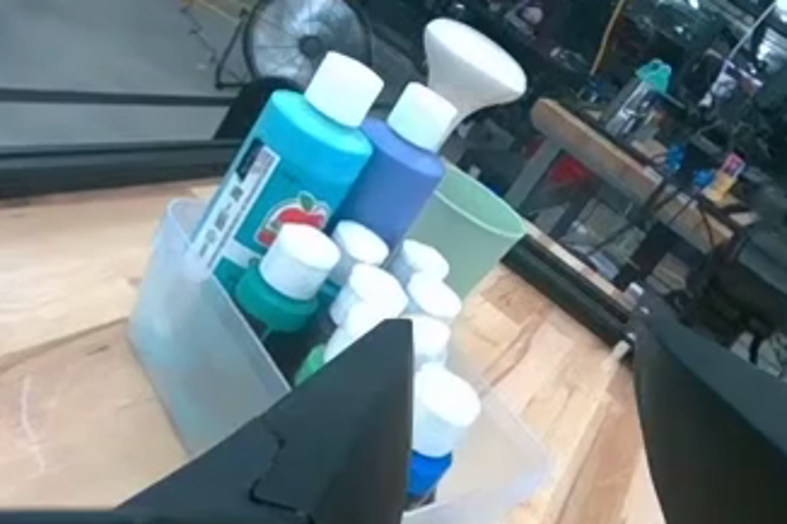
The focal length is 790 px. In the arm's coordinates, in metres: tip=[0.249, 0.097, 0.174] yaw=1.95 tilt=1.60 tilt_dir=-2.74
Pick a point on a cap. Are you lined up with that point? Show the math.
Cap: pixel (346, 85)
Going straight down, the gripper lands: below the image
Gap right in the image: about -0.053 m
Gap up in the image: about 0.230 m
Image right, in the arm's axes = (cos(yaw), sin(yaw)) = (cos(1.95), sin(1.95)) = (-0.370, 0.929)
Image up, in the arm's axes = (-sin(yaw), cos(yaw)) = (-0.929, -0.370)
Move = gap right * image right + gap up * image up = -0.053 * (-0.370, 0.929) + 0.230 * (-0.929, -0.370) = (-0.194, -0.134) m
New position = tip + move = (0.249, 0.097) + (-0.194, -0.134) = (0.055, -0.037) m
Length of the move = sqrt((-0.194)^2 + (-0.134)^2) = 0.236 m
Lined up (within 0.02 m)? 0.236 >= 0.02, so no
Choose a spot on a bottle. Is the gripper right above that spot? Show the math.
Bottle: pixel (302, 158)
Going straight down, the gripper lands: below the image
Gap right in the image: about -0.052 m
Gap up in the image: about 0.216 m
Image right, in the arm's axes = (cos(yaw), sin(yaw)) = (cos(1.95), sin(1.95)) = (-0.370, 0.929)
Image up, in the arm's axes = (-sin(yaw), cos(yaw)) = (-0.929, -0.370)
Move = gap right * image right + gap up * image up = -0.052 * (-0.370, 0.929) + 0.216 * (-0.929, -0.370) = (-0.181, -0.128) m
New position = tip + move = (0.249, 0.097) + (-0.181, -0.128) = (0.068, -0.031) m
Length of the move = sqrt((-0.181)^2 + (-0.128)^2) = 0.222 m
Lined up (within 0.02 m)? 0.222 >= 0.02, so no
